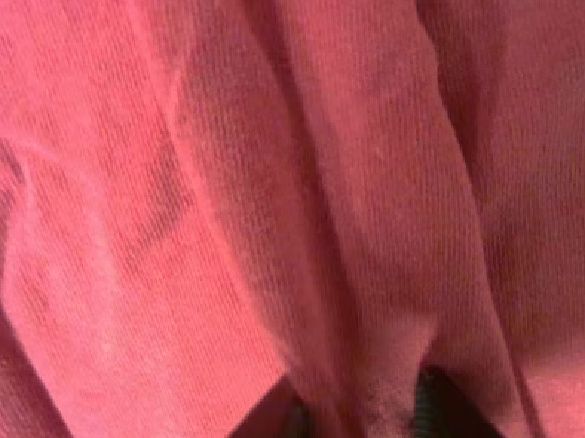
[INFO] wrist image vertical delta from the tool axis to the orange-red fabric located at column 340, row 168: up 4cm
